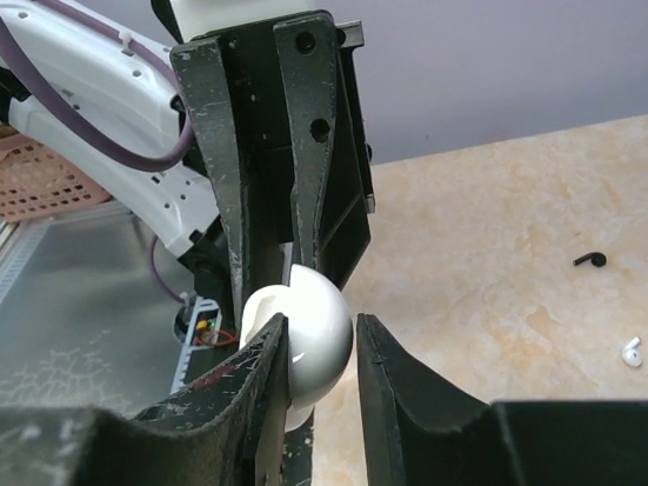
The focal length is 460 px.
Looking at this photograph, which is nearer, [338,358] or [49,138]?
[338,358]

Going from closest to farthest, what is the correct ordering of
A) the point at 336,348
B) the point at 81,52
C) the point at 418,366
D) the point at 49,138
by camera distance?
1. the point at 418,366
2. the point at 336,348
3. the point at 81,52
4. the point at 49,138

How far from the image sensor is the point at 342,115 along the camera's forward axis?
0.600 feet

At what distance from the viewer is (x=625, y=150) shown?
61.0 cm

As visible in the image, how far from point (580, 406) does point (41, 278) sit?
84.7 cm

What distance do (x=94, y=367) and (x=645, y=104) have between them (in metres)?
0.875

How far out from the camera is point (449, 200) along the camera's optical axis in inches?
24.80

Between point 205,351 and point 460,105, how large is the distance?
1.705 feet

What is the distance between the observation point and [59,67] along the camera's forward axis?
0.354m

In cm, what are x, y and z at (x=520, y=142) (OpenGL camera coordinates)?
(29.1, 14.8, -67.7)

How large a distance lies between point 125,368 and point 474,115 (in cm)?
62.0

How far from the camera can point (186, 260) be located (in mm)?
475

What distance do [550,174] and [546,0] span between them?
22.9 centimetres

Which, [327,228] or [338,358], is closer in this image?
[338,358]

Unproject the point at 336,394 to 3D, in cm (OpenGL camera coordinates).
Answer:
(1.4, -15.8, -47.3)

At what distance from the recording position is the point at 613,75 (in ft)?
2.205

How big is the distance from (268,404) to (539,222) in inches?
21.61

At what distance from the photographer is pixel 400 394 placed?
0.082 meters

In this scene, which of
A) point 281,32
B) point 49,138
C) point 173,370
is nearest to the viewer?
point 281,32

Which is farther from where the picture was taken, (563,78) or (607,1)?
(563,78)

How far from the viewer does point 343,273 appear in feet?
0.649

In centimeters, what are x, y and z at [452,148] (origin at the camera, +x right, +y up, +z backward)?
(21.4, 15.6, -76.7)

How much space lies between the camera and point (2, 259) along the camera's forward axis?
80.4 centimetres
